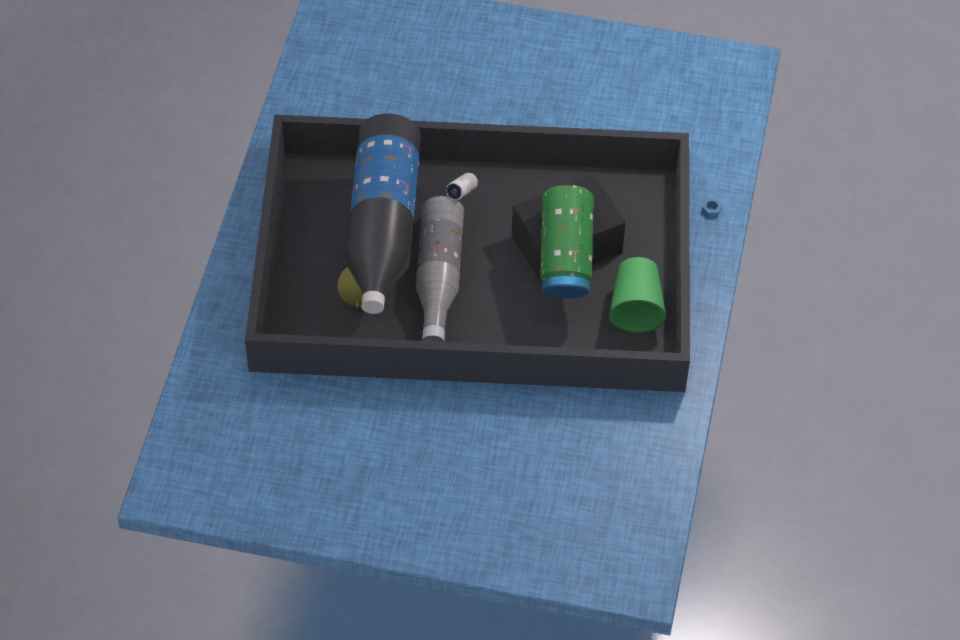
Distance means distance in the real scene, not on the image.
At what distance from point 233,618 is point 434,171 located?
2.666 feet

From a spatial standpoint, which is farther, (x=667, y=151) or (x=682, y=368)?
(x=667, y=151)

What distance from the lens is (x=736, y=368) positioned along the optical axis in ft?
13.228

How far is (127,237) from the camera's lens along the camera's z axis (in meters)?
4.179

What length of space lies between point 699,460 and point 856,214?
1183 mm

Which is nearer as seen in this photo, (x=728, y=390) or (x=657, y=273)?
(x=657, y=273)

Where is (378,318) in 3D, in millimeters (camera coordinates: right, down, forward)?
(-142, -2, 3300)

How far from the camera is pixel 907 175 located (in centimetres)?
428.4

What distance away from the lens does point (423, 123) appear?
3414 millimetres

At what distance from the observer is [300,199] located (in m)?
3.422

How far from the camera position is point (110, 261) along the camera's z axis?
4.148 meters

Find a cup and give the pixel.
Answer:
(637, 297)

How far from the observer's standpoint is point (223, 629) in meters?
3.729

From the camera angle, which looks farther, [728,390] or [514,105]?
[728,390]

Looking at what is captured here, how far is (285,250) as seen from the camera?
336.8 centimetres

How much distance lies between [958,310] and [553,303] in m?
1.074

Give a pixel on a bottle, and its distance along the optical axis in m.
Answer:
(439, 262), 3.284 m

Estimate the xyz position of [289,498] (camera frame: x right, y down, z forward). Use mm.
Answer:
(-252, 236, 3132)

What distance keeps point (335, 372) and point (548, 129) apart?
48.7 centimetres
